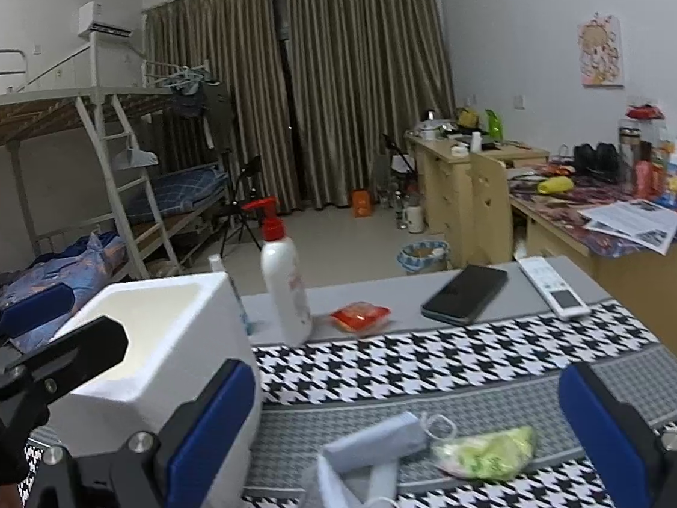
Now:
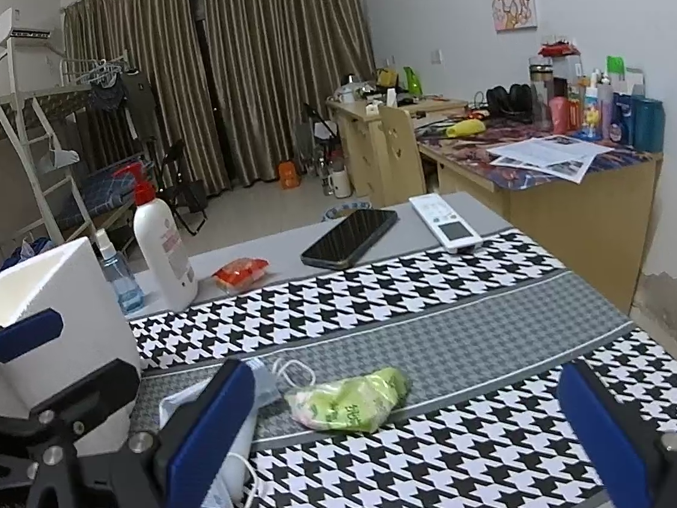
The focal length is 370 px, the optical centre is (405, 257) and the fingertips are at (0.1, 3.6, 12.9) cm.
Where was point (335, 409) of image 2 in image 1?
[478, 461]
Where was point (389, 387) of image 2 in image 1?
[528, 444]
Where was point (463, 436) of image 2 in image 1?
[582, 485]
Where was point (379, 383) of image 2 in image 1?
[518, 439]
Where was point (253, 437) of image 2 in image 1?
[396, 482]
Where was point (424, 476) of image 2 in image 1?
out of view
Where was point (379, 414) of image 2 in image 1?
[518, 466]
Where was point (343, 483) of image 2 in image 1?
out of view
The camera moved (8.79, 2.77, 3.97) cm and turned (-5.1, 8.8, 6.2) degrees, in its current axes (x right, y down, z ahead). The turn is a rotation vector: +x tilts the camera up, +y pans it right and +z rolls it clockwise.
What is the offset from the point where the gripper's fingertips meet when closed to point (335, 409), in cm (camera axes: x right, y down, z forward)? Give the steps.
Same point in image 1: (478, 461)
Lens distortion: too large to triangulate
Estimated depth ≈ 25.3 cm
Right of the camera ≈ -5.2 cm
Down from the camera ≈ 11.3 cm
From the fingertips = (right, down, depth) - fingertips = (-5.2, 11.3, 25.3) - (0.1, 3.6, 12.9) = (-5.3, 7.7, 12.4) cm
Between the fingers? no
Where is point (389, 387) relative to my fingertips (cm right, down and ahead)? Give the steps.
Same point in image 1: (528, 444)
Lens distortion: too large to triangulate
Estimated depth ≈ 26.2 cm
Right of the camera ≈ -1.1 cm
Down from the camera ≈ 9.7 cm
From the fingertips = (right, down, depth) - fingertips = (-1.1, 9.7, 26.2) - (0.1, 3.6, 12.9) = (-1.2, 6.1, 13.3) cm
Between the fingers? no
